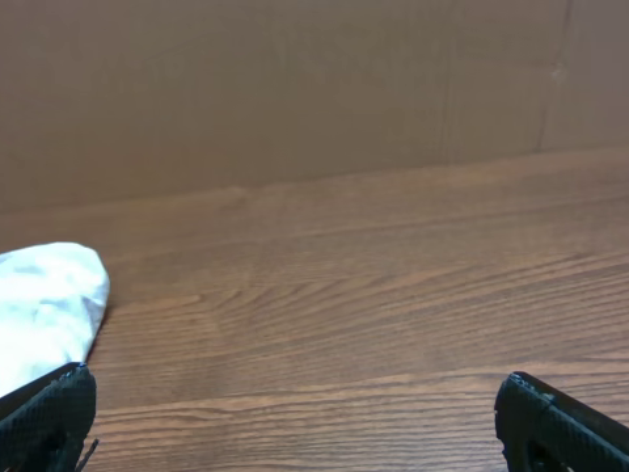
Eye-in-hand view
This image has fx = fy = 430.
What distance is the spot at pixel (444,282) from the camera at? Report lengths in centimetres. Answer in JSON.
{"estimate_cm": 38.7}
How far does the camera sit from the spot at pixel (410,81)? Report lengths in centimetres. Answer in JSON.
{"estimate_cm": 55.7}
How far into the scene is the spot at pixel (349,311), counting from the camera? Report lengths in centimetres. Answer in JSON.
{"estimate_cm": 36.3}
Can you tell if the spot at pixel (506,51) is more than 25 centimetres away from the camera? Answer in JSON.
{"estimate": true}
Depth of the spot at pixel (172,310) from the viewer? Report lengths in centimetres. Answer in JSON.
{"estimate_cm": 38.3}
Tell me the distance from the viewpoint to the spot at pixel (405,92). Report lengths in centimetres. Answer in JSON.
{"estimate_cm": 56.3}
